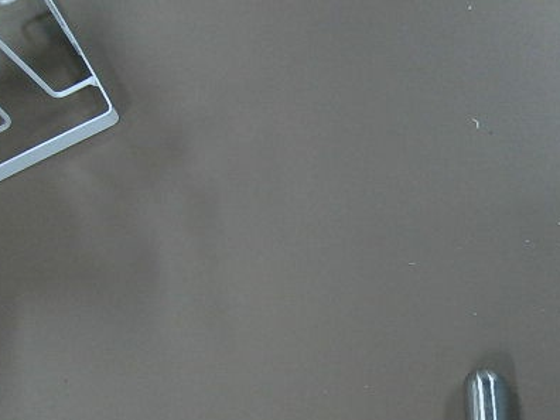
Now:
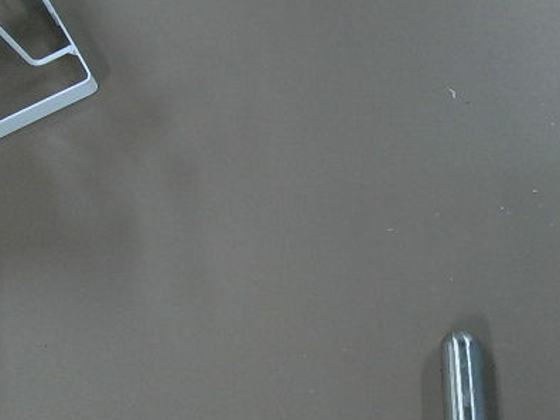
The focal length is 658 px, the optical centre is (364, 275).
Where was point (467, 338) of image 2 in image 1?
[491, 377]
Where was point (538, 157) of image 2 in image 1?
out of view
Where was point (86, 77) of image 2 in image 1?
[108, 108]
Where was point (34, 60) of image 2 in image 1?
[55, 92]
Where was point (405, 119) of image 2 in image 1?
[427, 150]
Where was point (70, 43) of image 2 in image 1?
[91, 74]
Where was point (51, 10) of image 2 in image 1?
[73, 40]
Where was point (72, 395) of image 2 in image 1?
out of view
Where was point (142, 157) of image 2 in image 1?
[162, 190]
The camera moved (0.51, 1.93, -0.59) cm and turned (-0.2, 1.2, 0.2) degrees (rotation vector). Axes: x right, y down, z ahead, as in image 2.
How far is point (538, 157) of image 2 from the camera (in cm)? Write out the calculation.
In image 1: out of view, so can't triangulate
Depth ≈ 42.9 cm
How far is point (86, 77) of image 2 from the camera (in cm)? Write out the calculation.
In image 1: (108, 108)
Lens distortion: small
With the camera's turn undone = (108, 108) rotated by (0.2, -1.2, -0.2) degrees = (91, 105)
Shift in y = 105 − 77 = 28 px
Pixels from centre = 105 − 275 = -170 px
Depth = (focal length × move down − pixels from centre × move ahead) / shift = (658 × 1.93 − (-170) × (-0.59)) / 28 = (1269.94 − 100.3) / 28 = 1169.64 / 28 = 41.8 cm
